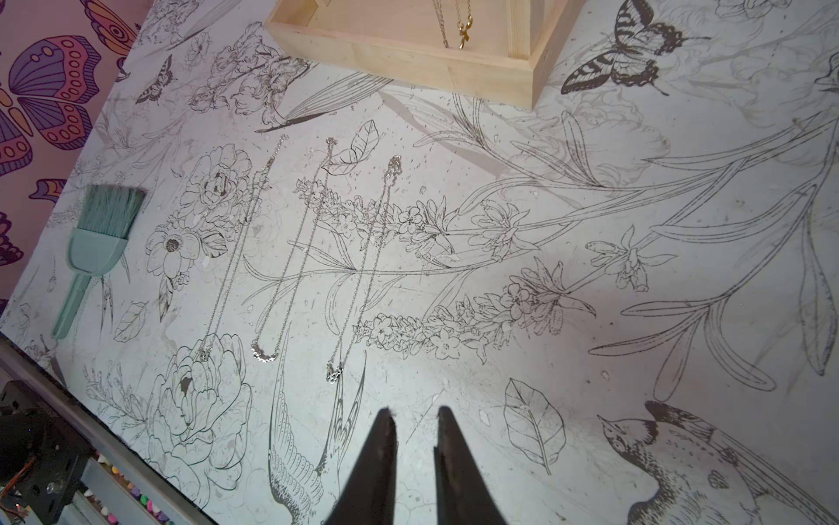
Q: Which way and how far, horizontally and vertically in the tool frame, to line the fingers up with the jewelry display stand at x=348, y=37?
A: 2.4 in left, then 5.3 in up
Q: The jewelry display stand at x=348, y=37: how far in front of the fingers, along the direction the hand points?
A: 10.5 in
